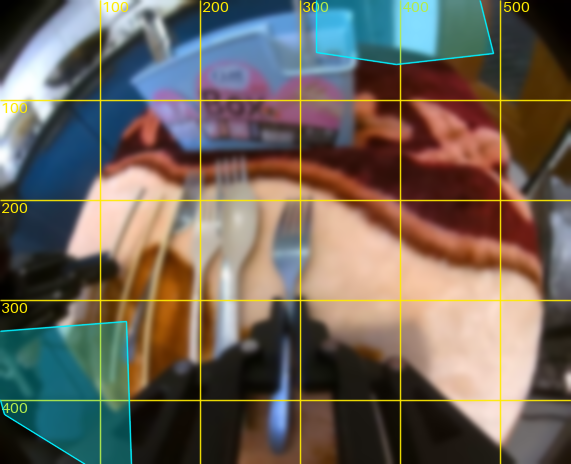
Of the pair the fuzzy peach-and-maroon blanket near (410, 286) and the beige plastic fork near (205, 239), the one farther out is the beige plastic fork.
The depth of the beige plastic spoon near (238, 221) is 145 mm.
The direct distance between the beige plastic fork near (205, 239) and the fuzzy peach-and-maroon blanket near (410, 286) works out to 142 mm.
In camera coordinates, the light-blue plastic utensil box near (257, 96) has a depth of 129 mm.
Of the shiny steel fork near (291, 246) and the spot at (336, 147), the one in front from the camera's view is the shiny steel fork near (291, 246).
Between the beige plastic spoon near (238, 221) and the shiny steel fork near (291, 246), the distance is 41 mm.
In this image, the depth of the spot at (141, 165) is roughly 223 mm.
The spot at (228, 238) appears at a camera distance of 143 mm.
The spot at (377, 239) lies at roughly 128 mm from the camera.
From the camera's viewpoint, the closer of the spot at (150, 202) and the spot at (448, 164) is the spot at (448, 164).
